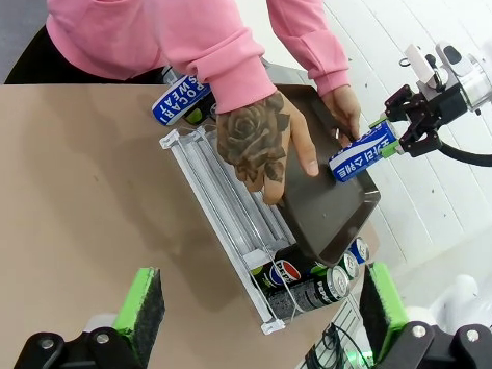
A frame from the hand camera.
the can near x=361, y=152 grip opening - 51 millimetres
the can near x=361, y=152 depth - 615 millimetres
